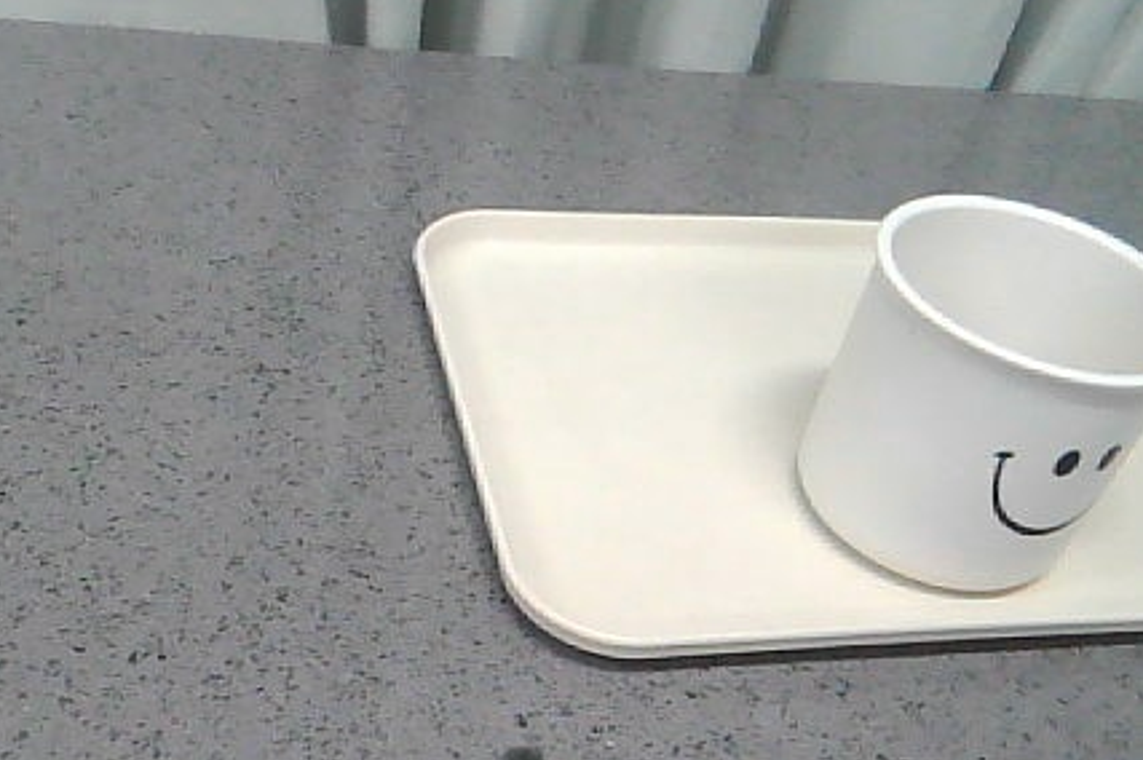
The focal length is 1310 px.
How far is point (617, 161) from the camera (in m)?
0.57
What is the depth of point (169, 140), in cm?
52.4
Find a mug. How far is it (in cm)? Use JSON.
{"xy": [999, 397], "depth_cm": 34.4}
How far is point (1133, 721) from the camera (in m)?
0.38
